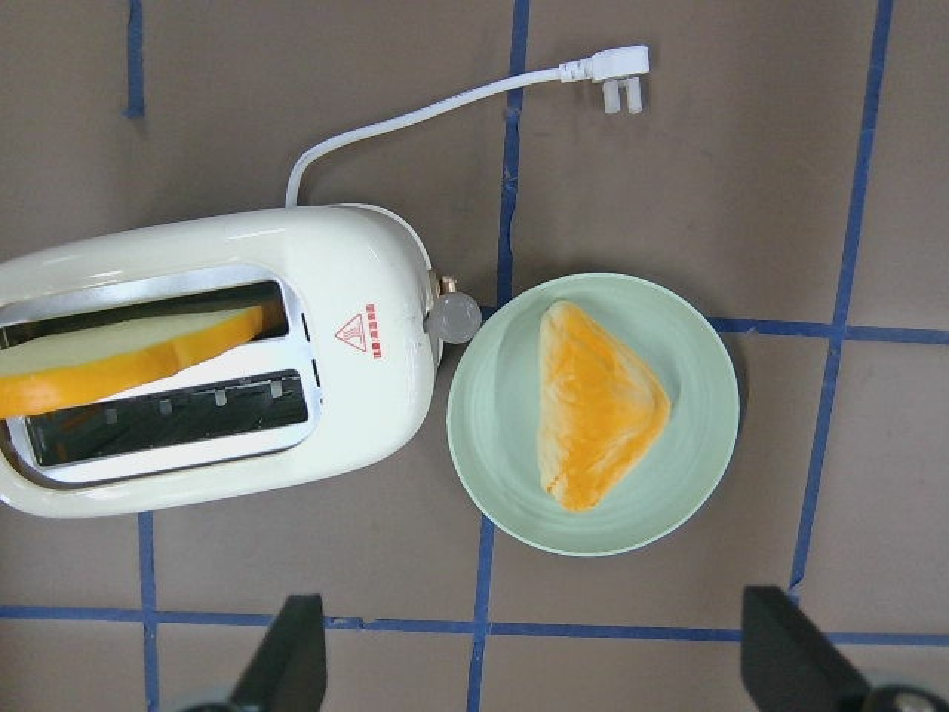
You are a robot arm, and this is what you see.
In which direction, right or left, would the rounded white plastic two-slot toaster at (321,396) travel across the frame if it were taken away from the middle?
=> Left
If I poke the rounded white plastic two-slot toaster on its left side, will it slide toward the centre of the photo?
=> Yes
